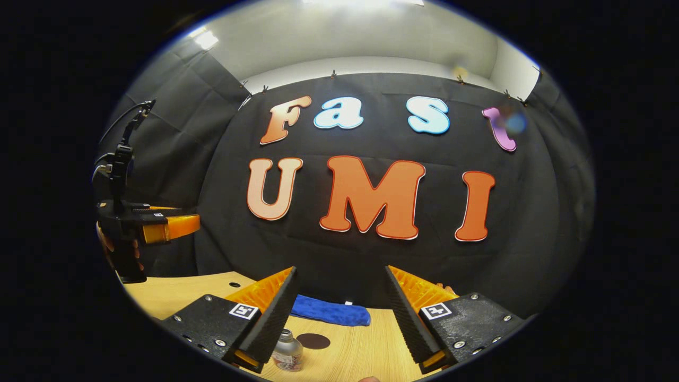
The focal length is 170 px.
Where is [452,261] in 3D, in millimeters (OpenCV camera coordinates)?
(331, 222, 386)

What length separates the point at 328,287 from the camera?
476 millimetres

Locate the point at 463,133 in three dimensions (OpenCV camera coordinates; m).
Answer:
(0.446, -0.256, 0.460)

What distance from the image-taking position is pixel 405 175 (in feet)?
1.543

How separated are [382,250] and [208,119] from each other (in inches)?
41.59

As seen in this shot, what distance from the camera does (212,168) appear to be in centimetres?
64.5

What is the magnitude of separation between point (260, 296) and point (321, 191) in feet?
1.467

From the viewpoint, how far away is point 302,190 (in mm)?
540

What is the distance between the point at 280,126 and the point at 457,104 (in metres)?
0.803

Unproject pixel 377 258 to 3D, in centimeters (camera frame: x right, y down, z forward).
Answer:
(10.5, 20.9, 45.3)

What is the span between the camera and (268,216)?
551mm

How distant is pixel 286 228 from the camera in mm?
531

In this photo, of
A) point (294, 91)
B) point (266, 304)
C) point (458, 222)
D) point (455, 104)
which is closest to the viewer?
point (266, 304)

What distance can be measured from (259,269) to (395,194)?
1.907 feet

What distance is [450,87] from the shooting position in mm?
540

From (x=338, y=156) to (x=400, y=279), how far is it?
0.480 m

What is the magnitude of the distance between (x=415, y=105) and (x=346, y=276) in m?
0.759

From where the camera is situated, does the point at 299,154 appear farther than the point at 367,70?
No

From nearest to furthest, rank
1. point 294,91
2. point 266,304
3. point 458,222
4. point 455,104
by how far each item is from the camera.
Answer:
point 266,304 → point 458,222 → point 455,104 → point 294,91

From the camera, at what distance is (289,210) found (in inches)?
21.14

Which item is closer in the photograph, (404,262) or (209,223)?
(404,262)

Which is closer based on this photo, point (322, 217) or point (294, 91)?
point (322, 217)

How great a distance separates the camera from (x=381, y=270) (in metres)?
0.447
